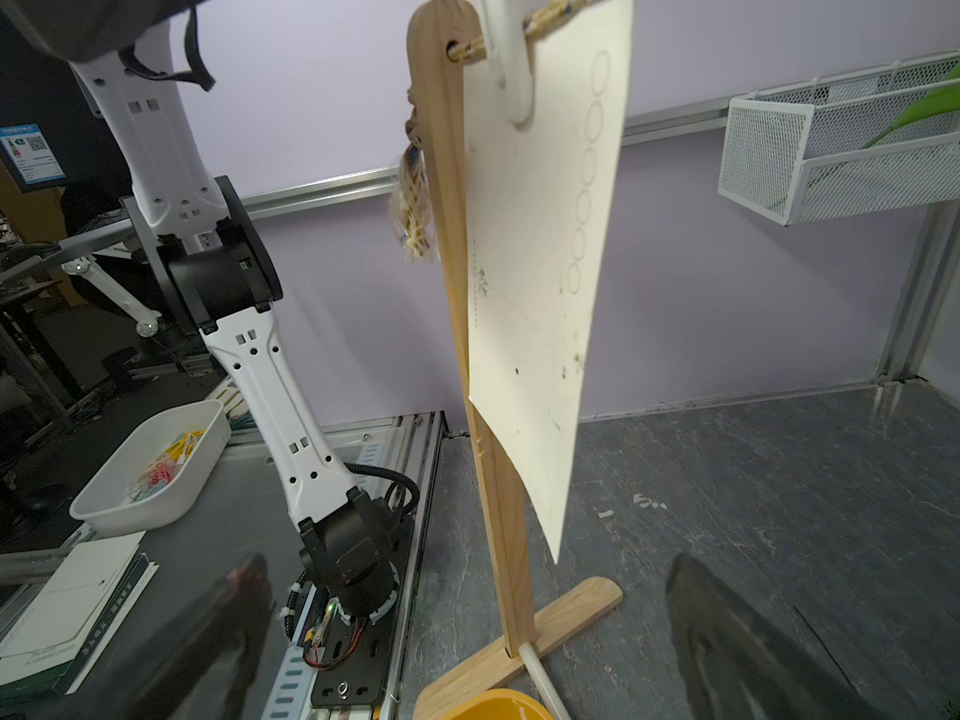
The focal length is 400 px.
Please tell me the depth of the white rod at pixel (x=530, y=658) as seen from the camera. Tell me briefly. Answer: Maybe 36 centimetres.
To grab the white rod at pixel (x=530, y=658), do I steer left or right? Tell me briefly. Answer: I'd say right.
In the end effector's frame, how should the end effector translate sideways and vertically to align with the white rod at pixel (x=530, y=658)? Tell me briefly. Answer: The gripper should go 6 centimetres right and 30 centimetres down.
